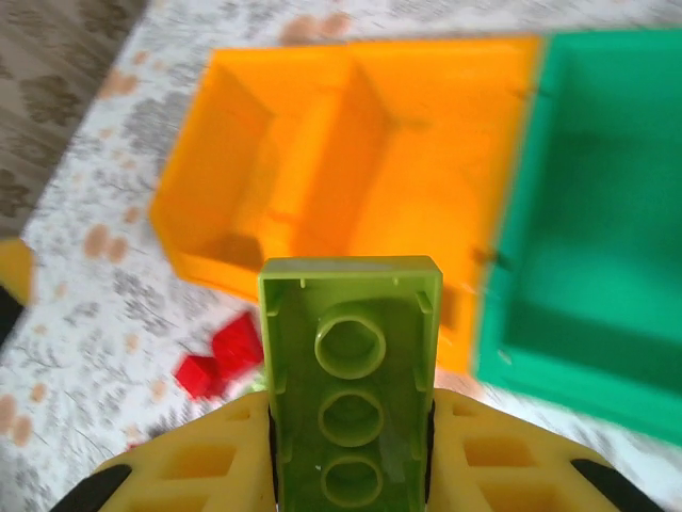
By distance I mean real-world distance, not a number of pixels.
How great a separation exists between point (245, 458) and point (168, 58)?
0.536 meters

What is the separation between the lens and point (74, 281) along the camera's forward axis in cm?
44.7

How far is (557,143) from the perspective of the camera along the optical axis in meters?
0.266

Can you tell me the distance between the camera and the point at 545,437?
69 mm

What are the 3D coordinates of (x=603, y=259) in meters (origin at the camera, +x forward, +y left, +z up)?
(0.239, -0.151, -0.002)

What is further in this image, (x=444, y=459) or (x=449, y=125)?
(x=449, y=125)

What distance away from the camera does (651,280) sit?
22.7 cm

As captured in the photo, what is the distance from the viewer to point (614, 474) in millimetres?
58

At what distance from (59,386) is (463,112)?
44.8 centimetres

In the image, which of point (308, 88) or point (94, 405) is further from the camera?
point (94, 405)

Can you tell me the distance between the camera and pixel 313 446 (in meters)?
0.086

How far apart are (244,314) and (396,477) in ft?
0.856

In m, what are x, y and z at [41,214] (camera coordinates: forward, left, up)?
(0.512, 0.377, 0.051)

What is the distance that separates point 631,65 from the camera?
0.656ft

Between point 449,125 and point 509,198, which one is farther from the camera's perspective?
point 449,125

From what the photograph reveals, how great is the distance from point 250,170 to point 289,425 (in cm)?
31.5

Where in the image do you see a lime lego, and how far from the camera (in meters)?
(350, 363), 0.081 meters

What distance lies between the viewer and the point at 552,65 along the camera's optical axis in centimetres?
20.6
